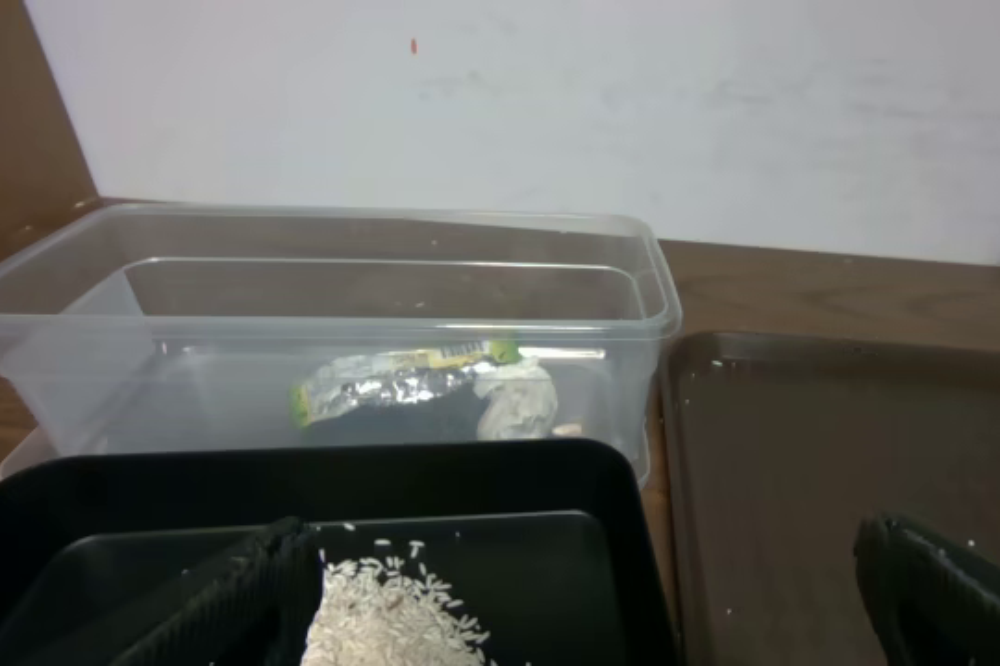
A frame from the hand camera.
<question>How far must the end effector move forward until its tips are level with the black tray seen at 521,509?</question>
<answer>Roughly 15.9 centimetres ahead of the tips.</answer>
<question>Does the end effector need a leftward or rightward shift to align with the black tray seen at 521,509?</question>
<answer>Left, judging by the image.</answer>
